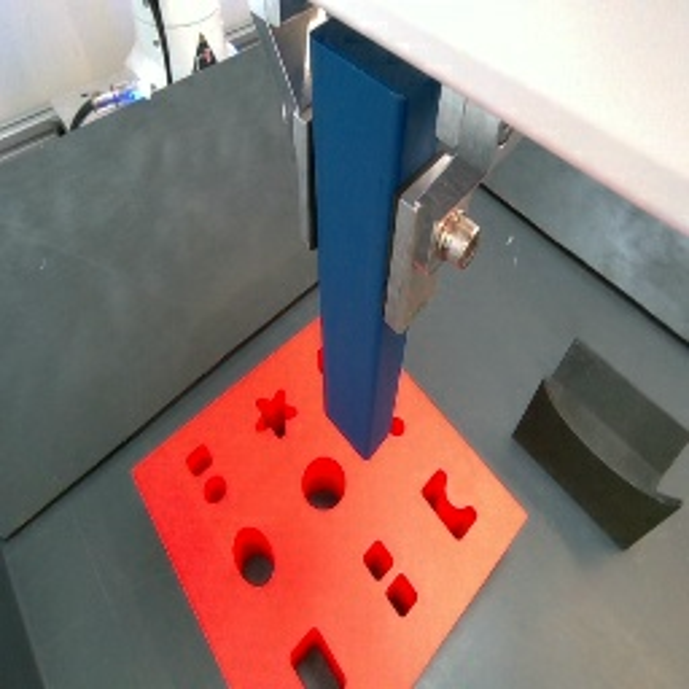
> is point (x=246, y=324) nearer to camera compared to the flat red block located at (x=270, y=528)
No.
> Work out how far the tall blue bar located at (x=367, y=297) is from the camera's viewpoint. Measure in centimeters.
About 15.0 centimeters.
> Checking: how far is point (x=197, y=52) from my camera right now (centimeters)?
About 61.2 centimeters.
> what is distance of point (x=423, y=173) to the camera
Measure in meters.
About 0.120 meters.
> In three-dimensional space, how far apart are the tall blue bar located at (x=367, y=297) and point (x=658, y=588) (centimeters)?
About 38.0 centimeters.
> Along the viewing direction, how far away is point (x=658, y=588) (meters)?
About 0.361 meters.
